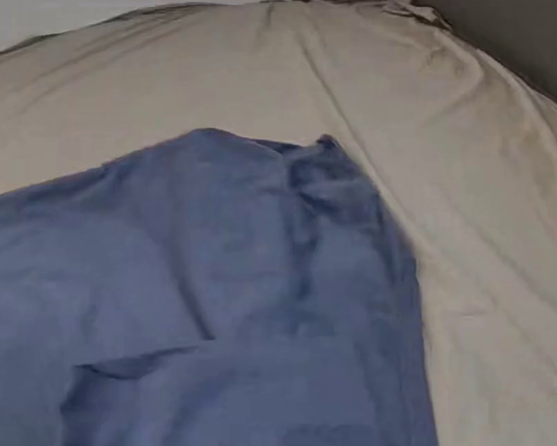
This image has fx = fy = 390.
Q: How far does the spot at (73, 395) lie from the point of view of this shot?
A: I'd say 20.3 centimeters.
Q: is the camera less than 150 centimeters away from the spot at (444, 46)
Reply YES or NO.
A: YES
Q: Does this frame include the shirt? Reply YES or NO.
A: YES
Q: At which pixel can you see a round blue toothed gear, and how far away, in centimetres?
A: I don't see any round blue toothed gear in this image.
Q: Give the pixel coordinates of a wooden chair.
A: I can't see the wooden chair here.
